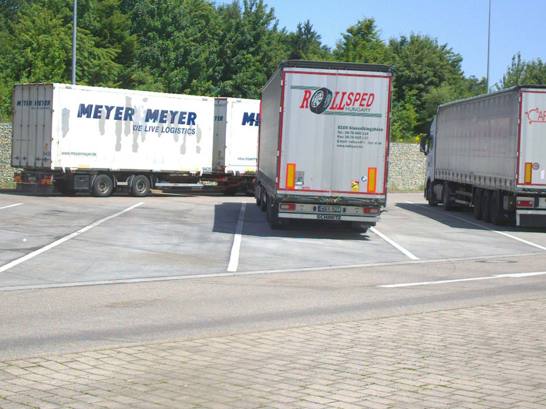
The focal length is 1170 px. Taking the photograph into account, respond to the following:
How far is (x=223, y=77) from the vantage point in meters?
60.0

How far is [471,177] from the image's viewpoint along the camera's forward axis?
40.2 m

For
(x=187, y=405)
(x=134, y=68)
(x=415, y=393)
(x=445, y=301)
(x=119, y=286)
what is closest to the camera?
(x=187, y=405)

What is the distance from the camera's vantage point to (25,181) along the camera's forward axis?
43.4m

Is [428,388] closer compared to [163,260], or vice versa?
[428,388]

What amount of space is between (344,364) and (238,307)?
4893mm

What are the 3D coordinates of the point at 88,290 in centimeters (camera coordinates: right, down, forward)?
(-245, 113, 1556)

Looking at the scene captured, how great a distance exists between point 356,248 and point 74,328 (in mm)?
13521

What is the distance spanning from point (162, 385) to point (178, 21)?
1975 inches

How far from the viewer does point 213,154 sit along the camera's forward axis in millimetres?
46920

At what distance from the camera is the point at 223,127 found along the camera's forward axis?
48088 millimetres

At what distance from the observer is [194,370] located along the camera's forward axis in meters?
8.38

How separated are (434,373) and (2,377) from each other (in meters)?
3.08

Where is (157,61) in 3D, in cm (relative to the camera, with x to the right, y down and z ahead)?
(-553, -680, 5608)

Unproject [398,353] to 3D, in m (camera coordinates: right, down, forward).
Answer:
(1.00, 1.19, 9.41)

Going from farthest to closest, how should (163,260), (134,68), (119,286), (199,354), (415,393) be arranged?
1. (134,68)
2. (163,260)
3. (119,286)
4. (199,354)
5. (415,393)

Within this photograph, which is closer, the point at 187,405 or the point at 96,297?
the point at 187,405

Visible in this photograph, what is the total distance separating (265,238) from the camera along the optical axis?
85.2 ft

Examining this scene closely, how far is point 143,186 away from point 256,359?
118 ft

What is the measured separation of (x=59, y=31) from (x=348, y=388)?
4660 centimetres

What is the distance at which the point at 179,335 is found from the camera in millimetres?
10900

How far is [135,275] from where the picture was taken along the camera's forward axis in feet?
59.1

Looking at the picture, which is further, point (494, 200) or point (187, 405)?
point (494, 200)
